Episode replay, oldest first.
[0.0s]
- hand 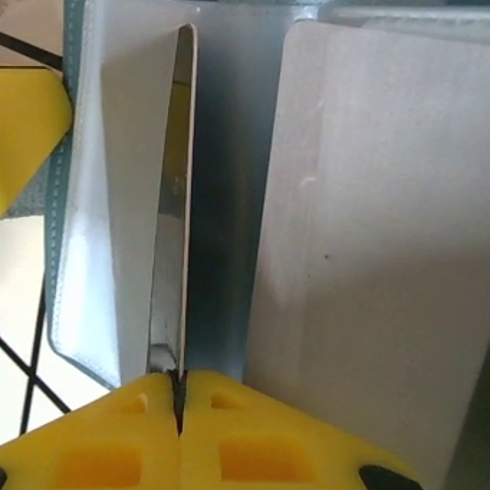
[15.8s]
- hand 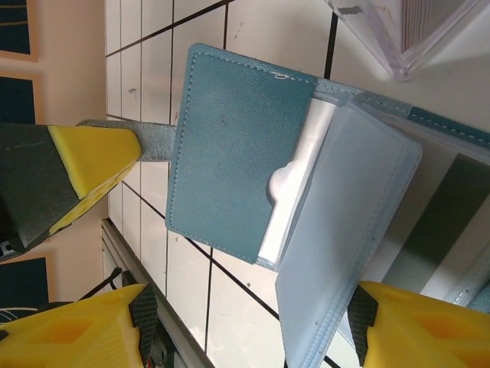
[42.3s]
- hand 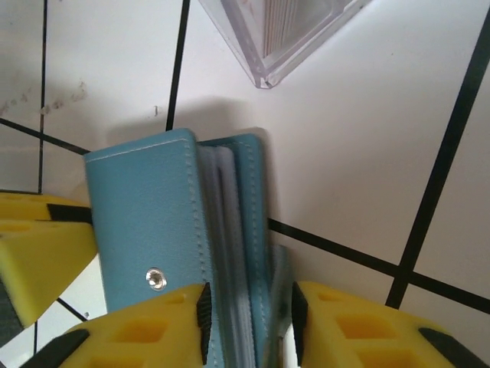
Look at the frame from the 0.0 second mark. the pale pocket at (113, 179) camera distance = 13 cm
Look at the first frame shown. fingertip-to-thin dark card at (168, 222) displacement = 0 cm left, 2 cm up, 3 cm forward
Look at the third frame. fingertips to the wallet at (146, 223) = 4 cm left, 1 cm up, 3 cm forward
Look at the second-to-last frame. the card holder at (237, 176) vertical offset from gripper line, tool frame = 1 cm up
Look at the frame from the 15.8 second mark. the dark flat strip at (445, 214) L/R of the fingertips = right
